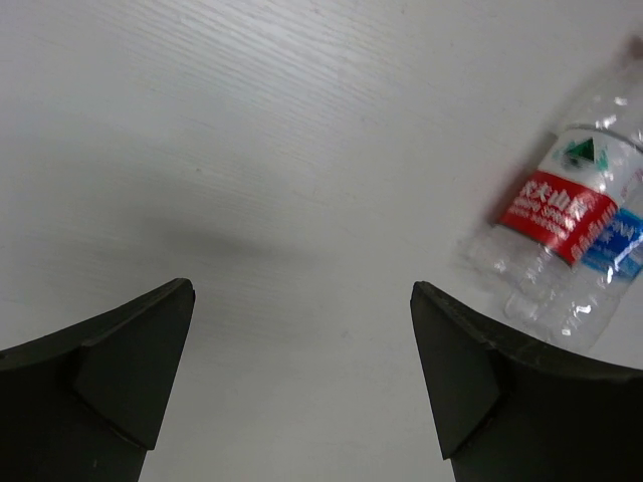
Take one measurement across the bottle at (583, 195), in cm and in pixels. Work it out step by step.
Actual size ≈ 6.2 cm
Edge pixels: (540, 163), (612, 216)
Apparent size = √((612 − 540)² + (216 − 163)²) = 89 px
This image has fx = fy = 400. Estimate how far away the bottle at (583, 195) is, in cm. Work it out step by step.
Depth = focal length × actual size ÷ apparent size = 400 × 6.2 ÷ 89 = 27.9 cm
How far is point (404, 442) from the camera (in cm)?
38.2
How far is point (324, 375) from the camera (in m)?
0.331
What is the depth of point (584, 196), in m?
0.275
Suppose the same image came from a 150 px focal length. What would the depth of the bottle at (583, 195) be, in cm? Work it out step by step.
Depth = focal length × actual size ÷ apparent size = 150 × 6.2 ÷ 89 = 10.4 cm
